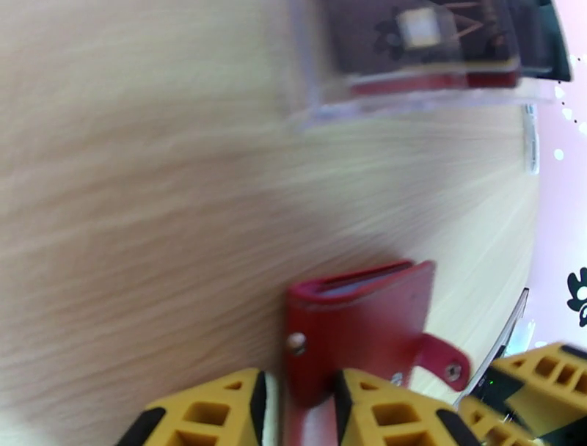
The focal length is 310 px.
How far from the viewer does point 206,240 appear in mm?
76

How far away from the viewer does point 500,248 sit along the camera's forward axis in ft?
0.849

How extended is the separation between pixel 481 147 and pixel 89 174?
224 mm

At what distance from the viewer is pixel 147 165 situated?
0.207 feet

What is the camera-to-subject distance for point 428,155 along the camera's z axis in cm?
13.5

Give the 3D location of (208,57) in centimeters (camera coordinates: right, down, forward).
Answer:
(-2.2, -4.3, 6.6)

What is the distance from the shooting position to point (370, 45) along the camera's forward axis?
72mm

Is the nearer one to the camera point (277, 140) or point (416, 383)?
point (277, 140)

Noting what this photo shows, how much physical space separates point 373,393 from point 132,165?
82mm

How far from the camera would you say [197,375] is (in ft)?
0.259

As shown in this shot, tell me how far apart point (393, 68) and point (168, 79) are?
0.191 feet

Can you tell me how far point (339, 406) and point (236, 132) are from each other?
87 mm

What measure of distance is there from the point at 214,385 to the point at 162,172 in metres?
0.058

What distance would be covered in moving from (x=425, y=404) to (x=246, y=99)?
92mm

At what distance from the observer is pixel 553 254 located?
0.475 metres

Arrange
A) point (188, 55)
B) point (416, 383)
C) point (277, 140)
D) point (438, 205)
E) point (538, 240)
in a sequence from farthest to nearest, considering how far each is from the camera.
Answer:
point (538, 240), point (416, 383), point (438, 205), point (277, 140), point (188, 55)

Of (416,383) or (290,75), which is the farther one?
(416,383)

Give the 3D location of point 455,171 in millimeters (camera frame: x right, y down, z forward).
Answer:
(91, -33, 158)

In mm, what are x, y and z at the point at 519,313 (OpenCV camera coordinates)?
(471, 179, 498)

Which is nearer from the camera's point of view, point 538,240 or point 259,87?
point 259,87

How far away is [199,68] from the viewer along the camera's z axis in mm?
65

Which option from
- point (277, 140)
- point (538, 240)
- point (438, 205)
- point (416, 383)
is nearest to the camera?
point (277, 140)

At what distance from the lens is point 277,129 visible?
0.083m
